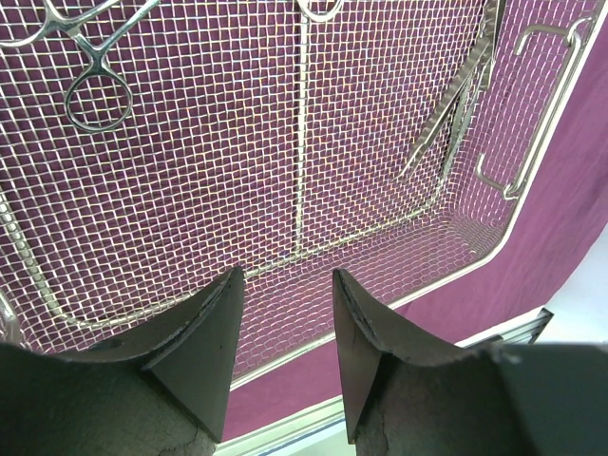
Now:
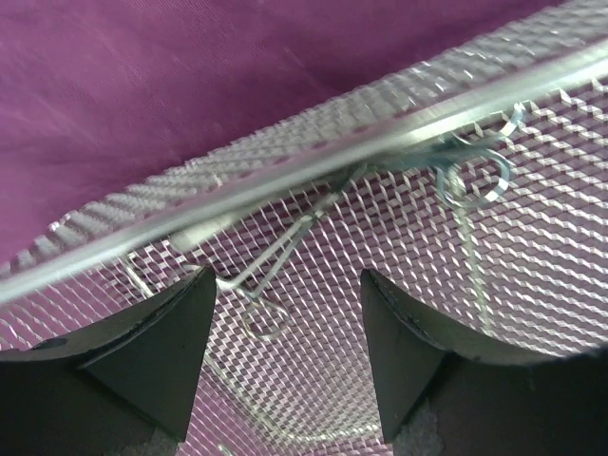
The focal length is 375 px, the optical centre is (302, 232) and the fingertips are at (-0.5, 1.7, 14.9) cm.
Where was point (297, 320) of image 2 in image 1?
[138, 114]
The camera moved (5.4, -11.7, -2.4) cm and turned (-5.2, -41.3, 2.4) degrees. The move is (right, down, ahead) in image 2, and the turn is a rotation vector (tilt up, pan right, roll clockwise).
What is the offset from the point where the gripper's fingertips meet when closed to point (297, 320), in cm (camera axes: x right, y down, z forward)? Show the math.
Match in image 1: (138, 114)
Lens distortion: small
Without the rotation = (138, 114) rotated by (5.2, 41.3, -2.4) degrees = (415, 81)
Shift in y = 81 - 320 = -239 px
Pixels from centre = 81 - 232 = -151 px
Depth = (focal length * move down - pixels from centre * move ahead) / shift = (375 * (-11.7) - (-151) * (-2.4)) / (-239) = (-4387.5 - 362.4) / (-239) = -4749.9 / (-239) = 19.9 cm
Right of the camera = (x - centre x) * depth / focal length = (297 - 302) * 19.9 / 375 = -0.3 cm
Down from the camera = (y - centre y) * depth / focal length = (320 - 232) * 19.9 / 375 = 4.7 cm
From the fingertips = (right, down, depth) - fingertips = (-0.3, 4.7, 19.9) - (-0.5, 1.7, 14.9) = (0.2, 3.0, 5.0) cm
Between the fingers? no
